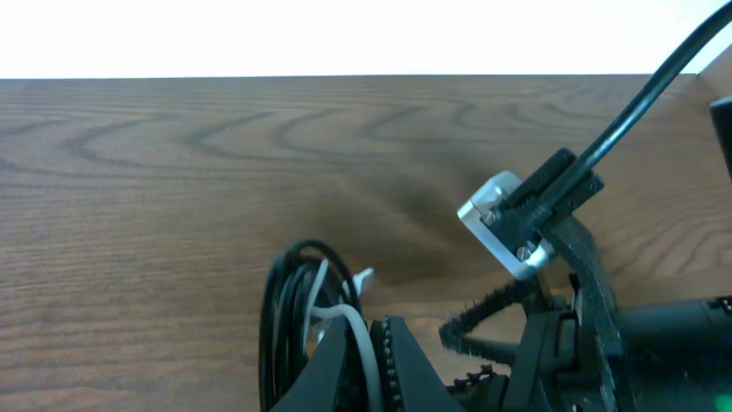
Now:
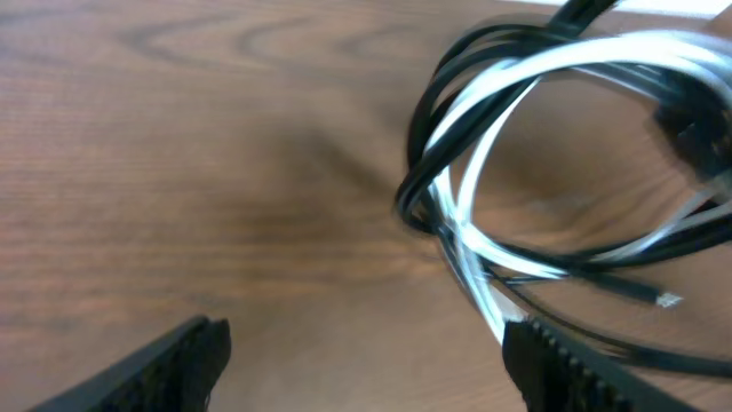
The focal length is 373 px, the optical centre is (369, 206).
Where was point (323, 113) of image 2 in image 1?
[348, 193]
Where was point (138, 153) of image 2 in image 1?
[200, 238]
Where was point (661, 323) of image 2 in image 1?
hidden
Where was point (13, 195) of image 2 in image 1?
[106, 280]
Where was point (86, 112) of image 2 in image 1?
[158, 206]
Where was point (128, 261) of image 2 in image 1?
[195, 331]
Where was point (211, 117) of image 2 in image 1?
[256, 203]
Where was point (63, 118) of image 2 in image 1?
[141, 213]
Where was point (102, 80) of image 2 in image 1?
[169, 178]
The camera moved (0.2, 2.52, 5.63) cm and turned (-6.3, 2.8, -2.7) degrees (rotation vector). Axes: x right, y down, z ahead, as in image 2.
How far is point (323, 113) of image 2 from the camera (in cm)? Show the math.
Same point in image 1: (348, 193)
Lens distortion: small
Corrected for the turn = (348, 193) rotated by (6.3, -2.8, 2.7) degrees = (331, 150)
Shift in y = 150 - 113 = 37 px
Pixels from centre = 150 - 206 = -56 px
Depth = (focal length · move down - pixels from centre · move ahead) / shift = (373 · 2.52 - (-56) · 5.63) / 37 = (939.96 - (-315.28)) / 37 = 1255.24 / 37 = 33.9 cm
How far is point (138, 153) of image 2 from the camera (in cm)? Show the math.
Same point in image 1: (200, 238)
Lens distortion: small
Corrected for the turn = (200, 238) rotated by (6.3, -2.8, 2.7) degrees = (178, 189)
Shift in x = 178 - 138 = 40 px
Pixels from centre = 178 - 369 = -191 px
Depth = (focal length · move right - pixels from centre · move ahead) / shift = (373 · 0.2 - (-191) · 5.63) / 40 = (74.6 - (-1075.33)) / 40 = 1149.93 / 40 = 28.7 cm
